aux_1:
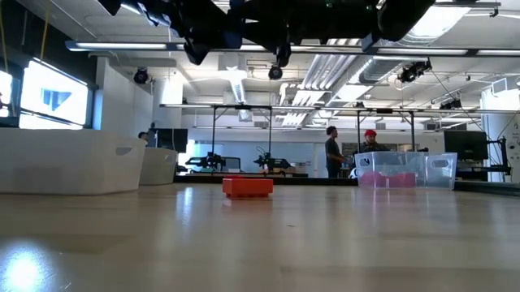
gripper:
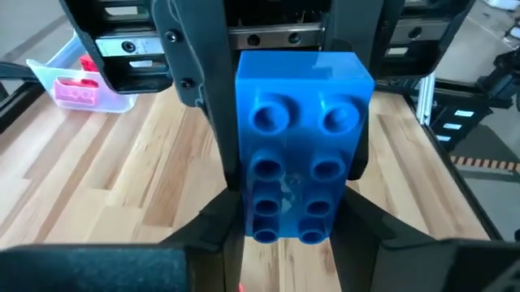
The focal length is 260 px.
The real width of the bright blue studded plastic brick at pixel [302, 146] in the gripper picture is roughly 3.3cm.
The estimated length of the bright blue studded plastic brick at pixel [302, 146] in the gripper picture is 6.3cm.
